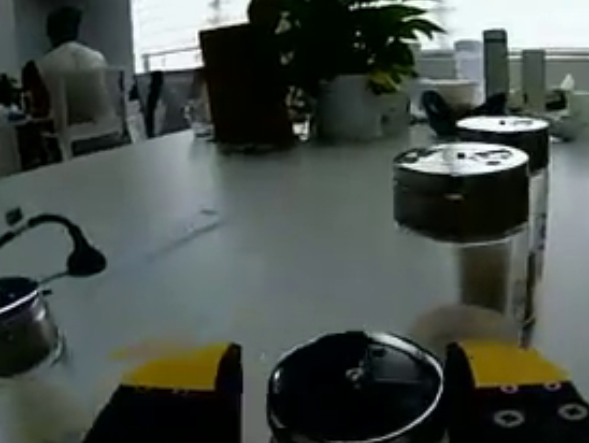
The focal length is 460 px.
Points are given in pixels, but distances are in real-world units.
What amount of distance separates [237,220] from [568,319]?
0.34 m

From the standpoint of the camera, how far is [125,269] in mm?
383

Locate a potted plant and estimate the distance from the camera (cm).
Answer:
[345,46], 82.7 cm

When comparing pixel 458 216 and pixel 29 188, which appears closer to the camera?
pixel 458 216

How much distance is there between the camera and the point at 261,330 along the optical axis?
286 millimetres

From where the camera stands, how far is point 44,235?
1.553ft

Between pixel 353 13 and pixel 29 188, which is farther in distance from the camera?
pixel 353 13

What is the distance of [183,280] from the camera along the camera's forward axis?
36.0 centimetres

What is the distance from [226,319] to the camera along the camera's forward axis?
0.987 ft

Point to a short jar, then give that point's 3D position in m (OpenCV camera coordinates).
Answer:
(5,327), at (-0.105, 0.043, 0.137)

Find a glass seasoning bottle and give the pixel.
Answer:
[357, 437]

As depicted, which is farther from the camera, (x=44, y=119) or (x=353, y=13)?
(x=44, y=119)

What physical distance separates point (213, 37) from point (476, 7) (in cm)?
179.3

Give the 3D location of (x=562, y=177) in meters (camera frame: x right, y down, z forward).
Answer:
(0.349, -0.048, 0.517)

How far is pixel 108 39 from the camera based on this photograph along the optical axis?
405.1cm

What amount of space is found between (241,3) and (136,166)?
266.4cm

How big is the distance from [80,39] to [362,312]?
16.882 ft

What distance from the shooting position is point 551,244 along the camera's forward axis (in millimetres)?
342

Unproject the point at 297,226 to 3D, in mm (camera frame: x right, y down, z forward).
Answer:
(3, 5, 457)

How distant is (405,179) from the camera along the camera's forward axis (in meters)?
0.16
